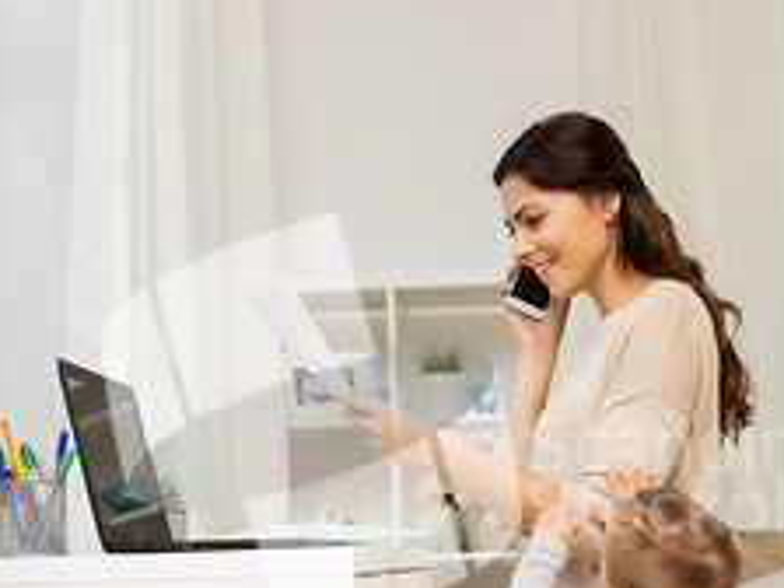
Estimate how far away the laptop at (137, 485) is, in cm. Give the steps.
Endpoints: (60, 358), (271, 544)
True span ≈ 32.5 cm
Apparent span = √((271 - 60)² + (544 - 358)²) = 281 px
Focal length ≈ 1290 px
Distance from the camera = focal length × true span / apparent span = 1290 × 32.5 / 281 = 149.2 cm
